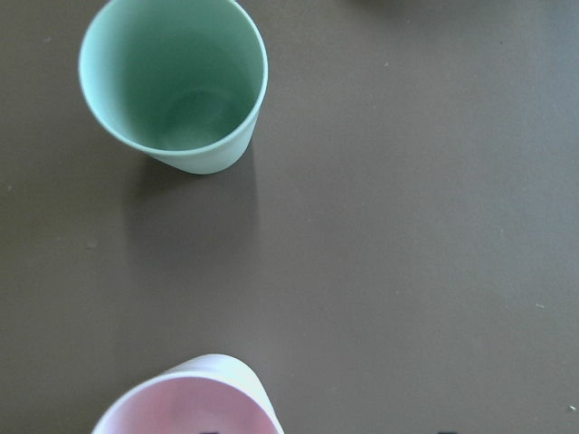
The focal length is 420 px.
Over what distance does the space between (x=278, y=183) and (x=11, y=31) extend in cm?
18.6

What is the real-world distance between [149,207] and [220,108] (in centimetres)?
7.2

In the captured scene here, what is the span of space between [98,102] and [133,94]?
0.04 meters

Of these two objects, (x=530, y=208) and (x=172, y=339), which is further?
(x=530, y=208)

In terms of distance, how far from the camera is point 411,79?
0.26m

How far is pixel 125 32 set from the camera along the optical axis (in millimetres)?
186

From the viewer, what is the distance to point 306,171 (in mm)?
251

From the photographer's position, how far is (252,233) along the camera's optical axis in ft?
0.80

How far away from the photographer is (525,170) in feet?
0.85

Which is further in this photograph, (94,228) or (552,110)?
(552,110)

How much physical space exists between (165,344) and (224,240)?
6.6 centimetres

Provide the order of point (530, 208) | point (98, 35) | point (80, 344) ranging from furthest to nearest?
point (530, 208) > point (80, 344) > point (98, 35)

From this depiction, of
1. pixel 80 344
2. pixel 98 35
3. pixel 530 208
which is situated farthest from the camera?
pixel 530 208

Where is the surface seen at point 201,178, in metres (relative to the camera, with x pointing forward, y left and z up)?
(0.247, 0.053, 0.022)

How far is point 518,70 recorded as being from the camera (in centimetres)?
26.8

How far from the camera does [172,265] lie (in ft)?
0.79

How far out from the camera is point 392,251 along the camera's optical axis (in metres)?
0.25

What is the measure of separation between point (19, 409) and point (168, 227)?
0.413 ft

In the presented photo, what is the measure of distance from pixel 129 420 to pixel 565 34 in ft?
1.13

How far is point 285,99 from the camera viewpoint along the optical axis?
0.26 m

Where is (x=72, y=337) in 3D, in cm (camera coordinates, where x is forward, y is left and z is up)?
(23.2, 12.1, -6.8)

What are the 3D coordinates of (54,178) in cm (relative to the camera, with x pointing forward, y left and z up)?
(24.2, 13.6, 2.1)
